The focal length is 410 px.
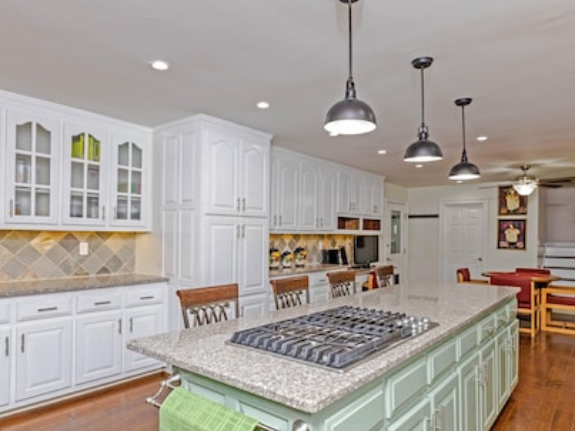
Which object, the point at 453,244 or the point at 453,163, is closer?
the point at 453,163

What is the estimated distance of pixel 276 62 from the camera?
2588 mm

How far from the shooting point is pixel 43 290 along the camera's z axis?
10.1ft

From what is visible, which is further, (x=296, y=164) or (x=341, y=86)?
(x=296, y=164)

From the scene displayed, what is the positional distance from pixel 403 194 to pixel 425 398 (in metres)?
7.27

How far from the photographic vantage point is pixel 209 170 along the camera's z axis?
3752 mm

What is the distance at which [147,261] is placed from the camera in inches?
165

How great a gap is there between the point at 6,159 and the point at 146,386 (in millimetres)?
2195

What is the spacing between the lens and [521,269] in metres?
6.62

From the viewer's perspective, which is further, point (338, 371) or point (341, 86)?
point (341, 86)

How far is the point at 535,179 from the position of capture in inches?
260

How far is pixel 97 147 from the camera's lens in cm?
384

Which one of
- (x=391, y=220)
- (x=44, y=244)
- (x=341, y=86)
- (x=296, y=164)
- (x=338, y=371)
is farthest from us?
(x=391, y=220)

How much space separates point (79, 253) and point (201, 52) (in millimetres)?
2430

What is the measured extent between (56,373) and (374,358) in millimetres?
2802

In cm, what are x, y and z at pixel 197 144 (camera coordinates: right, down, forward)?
(-81, -63, 376)

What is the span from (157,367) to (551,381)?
3722 mm

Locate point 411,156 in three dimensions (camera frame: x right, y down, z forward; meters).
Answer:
(0.81, -0.38, 2.67)

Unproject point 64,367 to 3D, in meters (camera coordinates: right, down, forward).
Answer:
(-1.76, 1.21, 3.18)

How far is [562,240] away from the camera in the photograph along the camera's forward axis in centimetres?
832

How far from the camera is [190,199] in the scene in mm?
3765

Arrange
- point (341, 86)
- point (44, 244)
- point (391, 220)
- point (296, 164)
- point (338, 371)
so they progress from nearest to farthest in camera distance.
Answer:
point (338, 371)
point (341, 86)
point (44, 244)
point (296, 164)
point (391, 220)

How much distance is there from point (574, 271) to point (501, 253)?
1290mm
